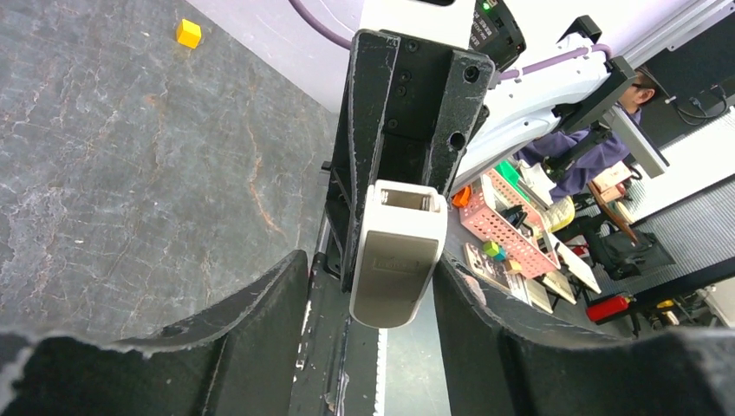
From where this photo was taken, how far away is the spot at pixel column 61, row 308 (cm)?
28.7
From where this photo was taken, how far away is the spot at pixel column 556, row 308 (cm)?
314.6
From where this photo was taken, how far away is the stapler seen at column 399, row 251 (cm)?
12.2
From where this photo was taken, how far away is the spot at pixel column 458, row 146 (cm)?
18.2
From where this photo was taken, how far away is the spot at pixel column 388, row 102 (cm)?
19.9
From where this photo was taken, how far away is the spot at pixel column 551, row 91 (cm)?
38.1
